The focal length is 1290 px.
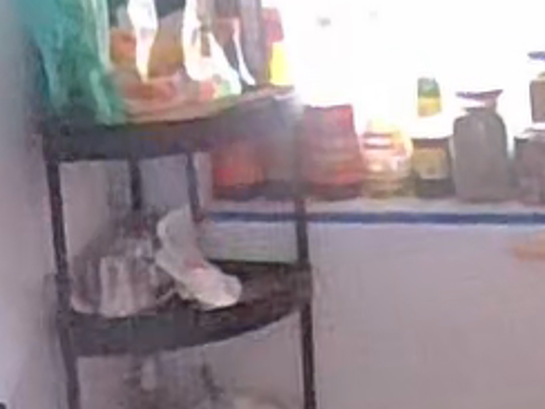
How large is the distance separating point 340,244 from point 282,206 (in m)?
0.09

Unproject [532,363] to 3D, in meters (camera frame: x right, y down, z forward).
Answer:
(0.327, 0.199, 1.639)

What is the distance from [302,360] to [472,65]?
0.44 m

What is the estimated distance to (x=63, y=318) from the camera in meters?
1.52

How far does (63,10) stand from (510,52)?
1.894ft

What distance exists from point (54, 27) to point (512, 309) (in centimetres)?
67.0

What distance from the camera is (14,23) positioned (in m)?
1.44

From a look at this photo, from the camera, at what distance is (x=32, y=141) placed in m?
1.47

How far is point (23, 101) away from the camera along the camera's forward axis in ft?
4.79

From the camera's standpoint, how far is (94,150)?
1.49 metres

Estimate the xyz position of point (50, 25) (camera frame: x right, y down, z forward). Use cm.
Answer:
(-24.9, -20.0, 143.6)

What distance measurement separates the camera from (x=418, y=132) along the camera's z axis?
169.3 cm

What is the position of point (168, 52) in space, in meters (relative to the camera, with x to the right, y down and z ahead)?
(-0.125, -0.183, 1.548)

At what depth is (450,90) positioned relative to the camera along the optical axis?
166.8 centimetres

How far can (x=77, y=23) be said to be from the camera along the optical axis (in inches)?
56.36

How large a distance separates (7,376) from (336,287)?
0.46 meters

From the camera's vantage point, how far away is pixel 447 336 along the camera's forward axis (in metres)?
1.67

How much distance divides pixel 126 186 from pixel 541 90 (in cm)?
55.7
